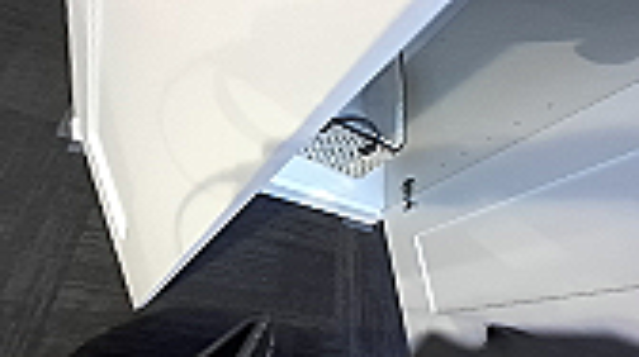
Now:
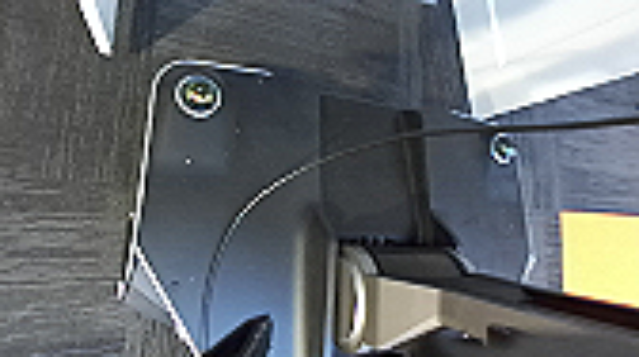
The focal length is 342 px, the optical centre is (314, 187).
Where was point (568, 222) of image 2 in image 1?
out of view
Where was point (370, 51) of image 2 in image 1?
[306, 284]
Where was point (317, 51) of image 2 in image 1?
[249, 289]
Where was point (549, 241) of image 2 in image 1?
out of view
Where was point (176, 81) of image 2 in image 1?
out of view
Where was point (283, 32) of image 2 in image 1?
[214, 272]
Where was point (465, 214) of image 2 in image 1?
out of view
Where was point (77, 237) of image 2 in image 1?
out of view
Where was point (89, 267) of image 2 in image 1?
out of view
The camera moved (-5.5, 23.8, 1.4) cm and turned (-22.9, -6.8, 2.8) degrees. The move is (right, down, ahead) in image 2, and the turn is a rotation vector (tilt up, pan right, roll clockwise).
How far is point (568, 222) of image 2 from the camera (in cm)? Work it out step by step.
In image 1: out of view, so can't triangulate
Estimated depth ≈ 109.9 cm
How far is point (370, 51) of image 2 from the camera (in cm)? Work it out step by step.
In image 1: (306, 284)
Lens distortion: small
Corrected for the turn = (306, 284) rotated by (22.9, 6.8, -2.8) degrees = (348, 144)
Shift in y = 144 − 51 = 93 px
Pixels from centre = 144 − 187 = -43 px
Depth = (focal length × move down − pixels from centre × move ahead) ÷ shift = (342 × 23.8 − (-43) × 1.4) ÷ 93 = (8139.6 − (-60.2)) ÷ 93 = 8199.8 ÷ 93 = 88.2 cm
